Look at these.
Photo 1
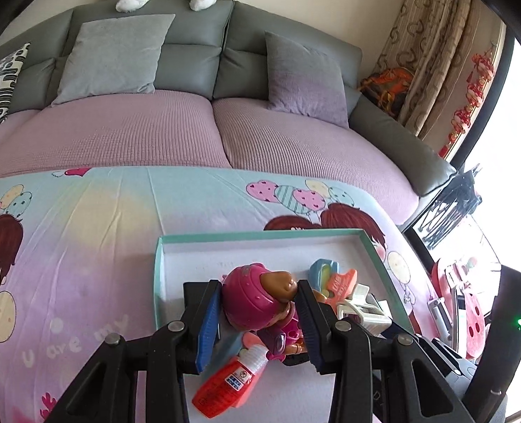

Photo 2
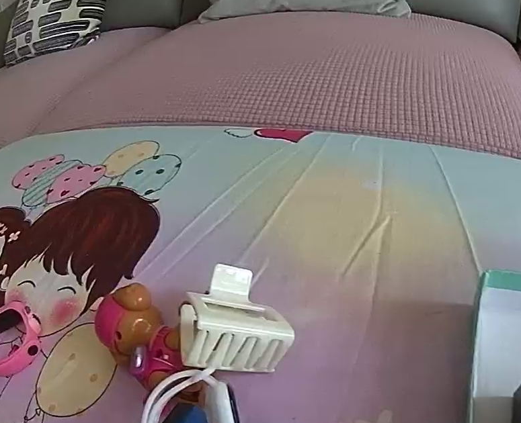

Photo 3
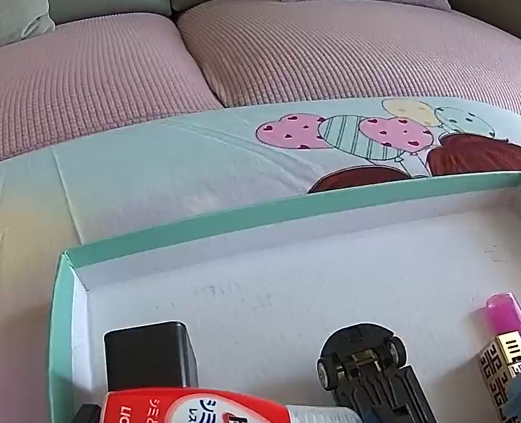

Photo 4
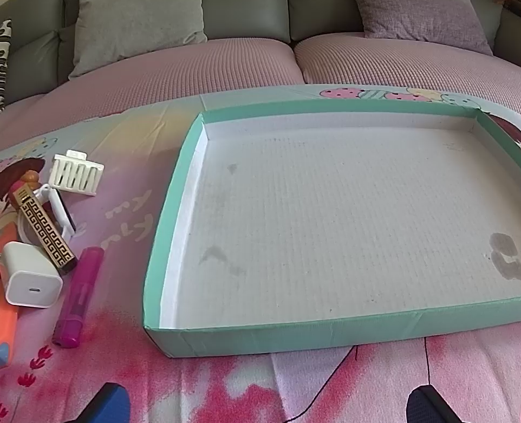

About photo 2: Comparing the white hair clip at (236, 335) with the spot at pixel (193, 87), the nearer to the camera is the white hair clip at (236, 335).
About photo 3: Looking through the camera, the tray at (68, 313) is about 16.3 cm away.
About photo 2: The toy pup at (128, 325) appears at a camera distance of 20.7 cm.
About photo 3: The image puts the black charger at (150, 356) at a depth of 12.6 cm.
